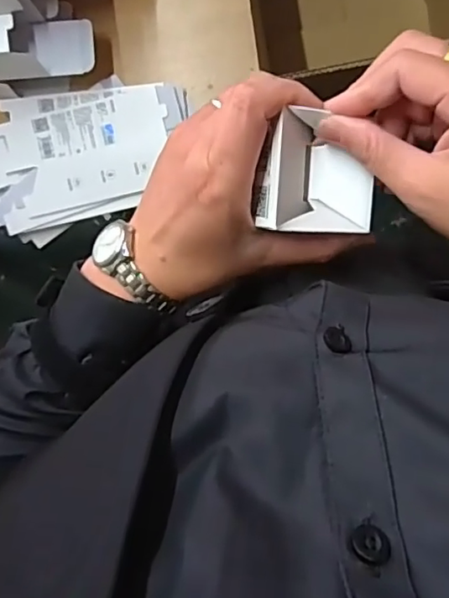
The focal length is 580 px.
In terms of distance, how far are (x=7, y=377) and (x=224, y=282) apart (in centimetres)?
13.5

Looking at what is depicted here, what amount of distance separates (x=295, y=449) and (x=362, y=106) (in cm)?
16.9

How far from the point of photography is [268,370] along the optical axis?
0.731 ft

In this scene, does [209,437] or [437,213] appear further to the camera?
[437,213]

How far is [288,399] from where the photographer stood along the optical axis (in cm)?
21.6

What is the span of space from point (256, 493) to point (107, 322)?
6.41 inches

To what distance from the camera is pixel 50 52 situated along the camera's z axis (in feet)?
2.173

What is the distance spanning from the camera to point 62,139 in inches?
27.92

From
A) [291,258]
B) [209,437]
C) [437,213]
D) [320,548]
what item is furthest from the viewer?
[291,258]

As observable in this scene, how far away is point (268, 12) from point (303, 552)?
3.588 feet

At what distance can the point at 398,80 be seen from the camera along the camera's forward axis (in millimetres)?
257

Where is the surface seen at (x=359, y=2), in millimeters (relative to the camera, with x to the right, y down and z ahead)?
(271, -591, 1065)

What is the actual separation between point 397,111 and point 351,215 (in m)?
0.061

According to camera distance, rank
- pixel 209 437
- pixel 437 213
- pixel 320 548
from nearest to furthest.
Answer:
1. pixel 320 548
2. pixel 209 437
3. pixel 437 213

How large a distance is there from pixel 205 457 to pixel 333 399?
0.163 feet

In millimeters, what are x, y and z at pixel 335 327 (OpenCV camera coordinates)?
(45, 10, 232)

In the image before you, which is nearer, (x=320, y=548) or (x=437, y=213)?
(x=320, y=548)

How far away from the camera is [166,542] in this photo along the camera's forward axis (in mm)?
198

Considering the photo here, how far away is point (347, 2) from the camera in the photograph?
1.066 m

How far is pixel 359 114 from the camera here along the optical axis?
278mm

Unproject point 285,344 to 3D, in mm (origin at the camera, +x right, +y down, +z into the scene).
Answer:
(25, 17, 229)

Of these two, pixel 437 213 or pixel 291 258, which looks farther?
pixel 291 258

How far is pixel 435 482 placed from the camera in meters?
0.185
